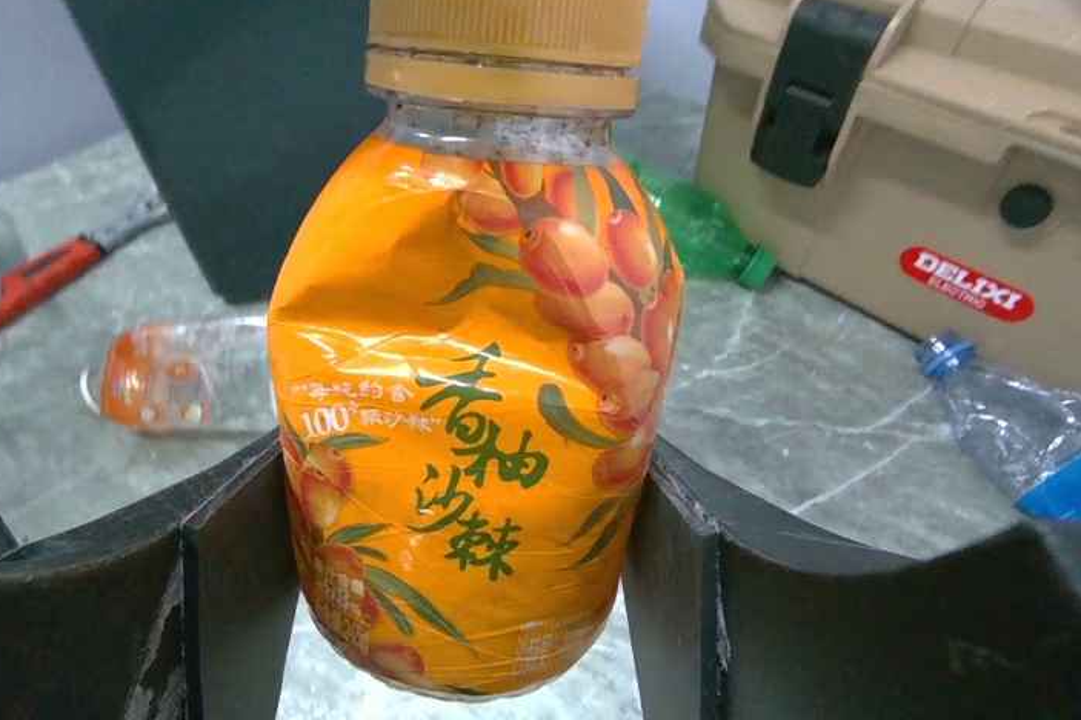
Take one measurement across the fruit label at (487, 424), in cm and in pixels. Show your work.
Actual size ≈ 5.8 cm
Endpoints: (277, 404), (652, 441)
Size in the image = √((652 − 277)² + (441 − 404)²) = 377 px
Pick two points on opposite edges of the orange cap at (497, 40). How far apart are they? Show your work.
Actual size ≈ 3.6 cm
Endpoints: (369, 35), (641, 47)
Size in the image = √((641 − 369)² + (47 − 35)²) = 272 px
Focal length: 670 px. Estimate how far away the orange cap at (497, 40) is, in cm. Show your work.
Depth = focal length × actual size / size in the image = 670 × 3.6 / 272 = 8.9 cm
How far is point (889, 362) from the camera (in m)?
0.459
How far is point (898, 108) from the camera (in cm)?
36.8
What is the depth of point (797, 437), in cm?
41.7
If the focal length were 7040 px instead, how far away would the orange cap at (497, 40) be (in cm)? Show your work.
Depth = focal length × actual size / size in the image = 7040 × 3.6 / 272 = 93.2 cm
